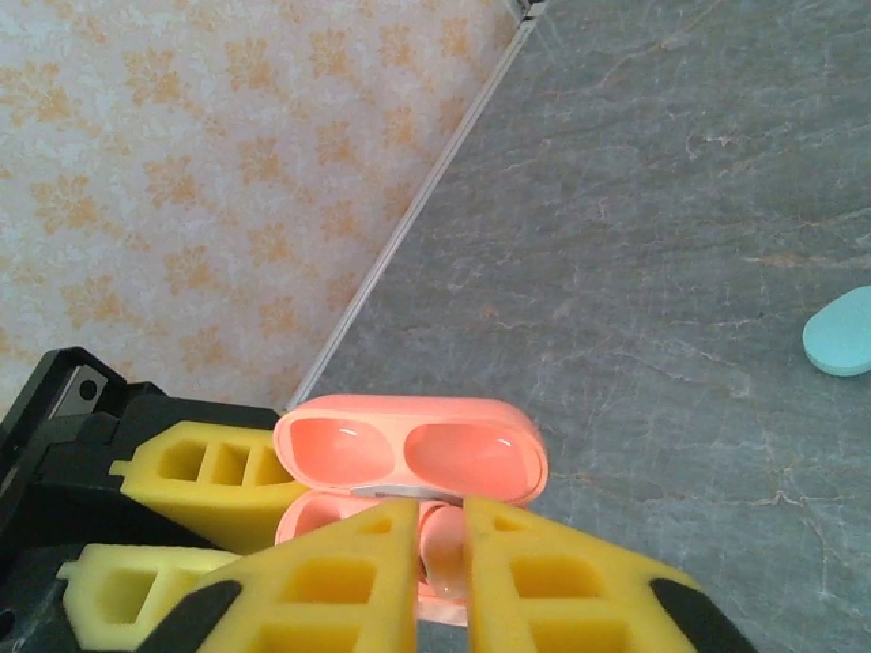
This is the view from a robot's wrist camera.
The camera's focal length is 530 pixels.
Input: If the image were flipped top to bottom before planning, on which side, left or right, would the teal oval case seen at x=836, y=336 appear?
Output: right
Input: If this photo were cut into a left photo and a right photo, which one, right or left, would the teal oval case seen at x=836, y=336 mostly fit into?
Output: right
